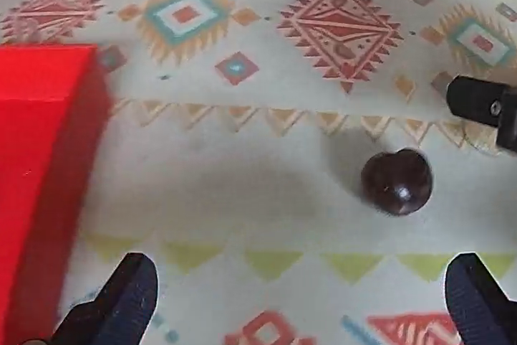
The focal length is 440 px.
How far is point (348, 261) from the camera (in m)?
0.165
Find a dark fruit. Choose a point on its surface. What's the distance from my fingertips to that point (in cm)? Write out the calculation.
Where the fingertips would meet: pixel (301, 254), depth ~ 13.1 cm
Dark fruit: pixel (397, 181), depth ~ 16.7 cm
Ahead = object depth - fingertip depth = 16.7 - 13.1 = 3.6 cm
Right of the fingertips ~ 3.7 cm
Down from the fingertips ~ -1.8 cm
Total distance = sqrt(ahead**2 + right**2 + down**2) = sqrt(3.6**2 + 3.7**2 + (-1.8)**2) = 5.5 cm
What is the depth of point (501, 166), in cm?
20.2
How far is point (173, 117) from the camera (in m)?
0.201
